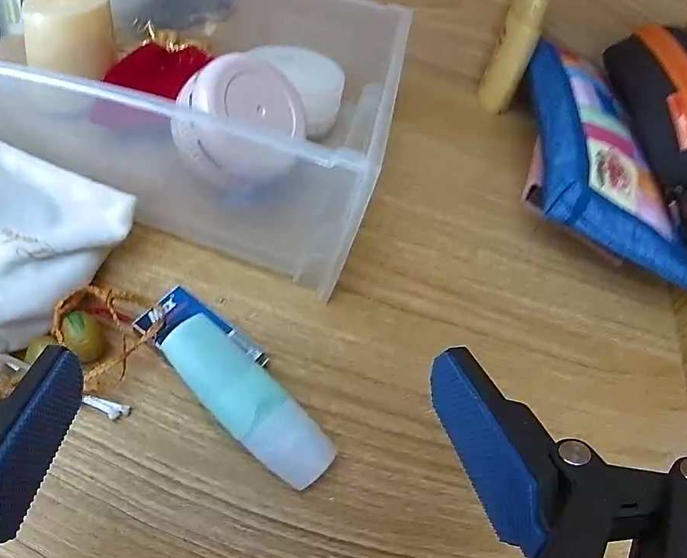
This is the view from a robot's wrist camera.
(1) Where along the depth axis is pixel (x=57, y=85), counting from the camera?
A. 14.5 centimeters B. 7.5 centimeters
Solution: A
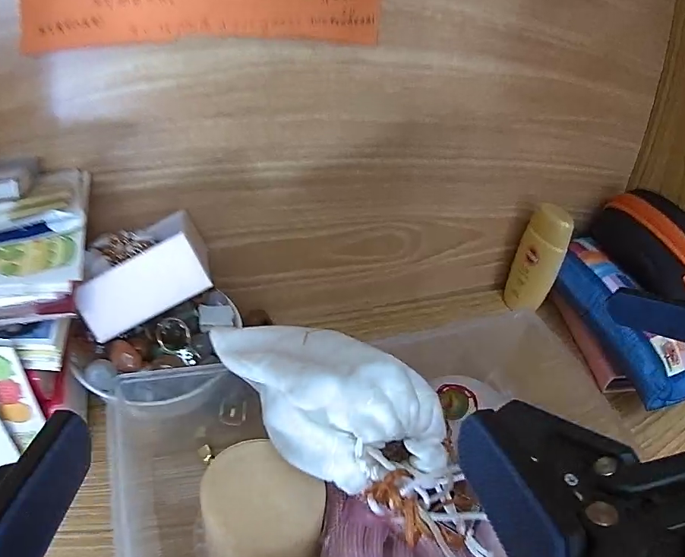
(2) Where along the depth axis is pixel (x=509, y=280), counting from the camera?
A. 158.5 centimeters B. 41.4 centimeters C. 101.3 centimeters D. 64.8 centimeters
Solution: B
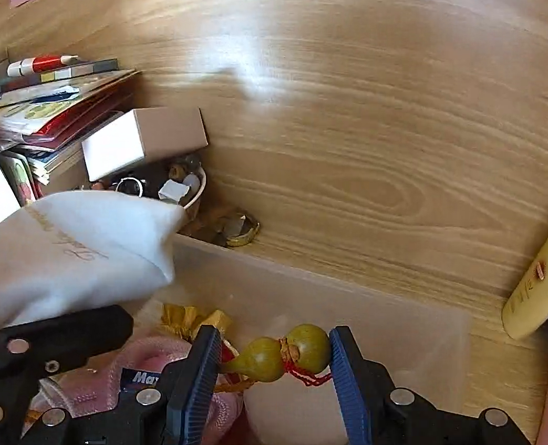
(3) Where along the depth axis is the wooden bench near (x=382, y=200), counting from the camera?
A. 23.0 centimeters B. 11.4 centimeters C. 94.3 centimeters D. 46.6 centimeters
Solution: A
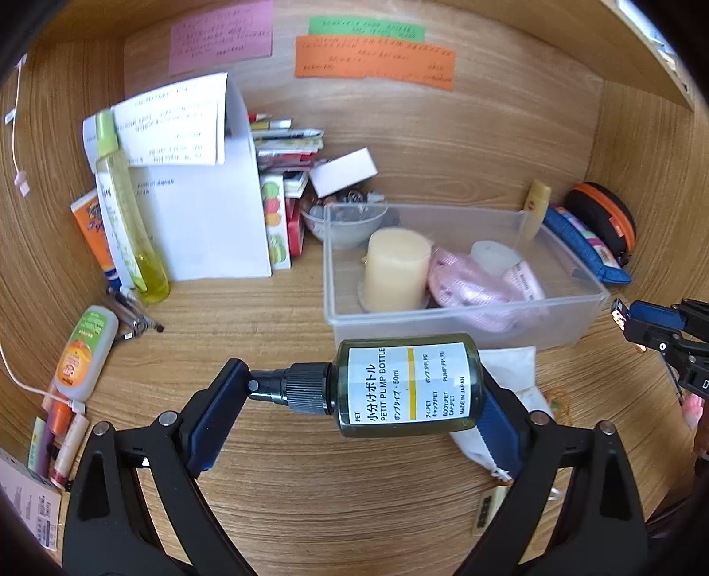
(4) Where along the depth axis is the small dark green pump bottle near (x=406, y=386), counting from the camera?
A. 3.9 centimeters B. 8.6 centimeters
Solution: B
